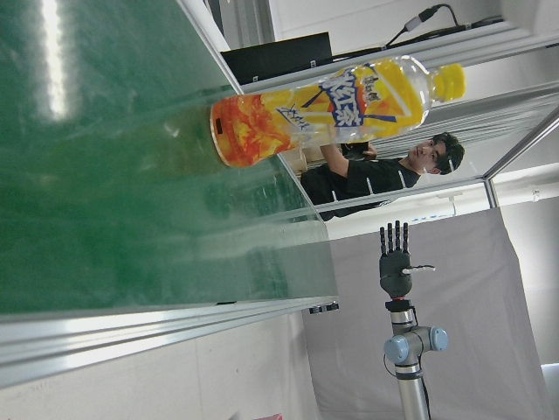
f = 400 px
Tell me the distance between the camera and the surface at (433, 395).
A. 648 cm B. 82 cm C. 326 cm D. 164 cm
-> D. 164 cm
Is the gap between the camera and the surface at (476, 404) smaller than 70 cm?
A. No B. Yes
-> A. No
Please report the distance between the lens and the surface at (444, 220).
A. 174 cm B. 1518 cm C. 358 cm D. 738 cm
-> A. 174 cm
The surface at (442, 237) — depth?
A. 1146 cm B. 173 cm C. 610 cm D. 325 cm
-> B. 173 cm
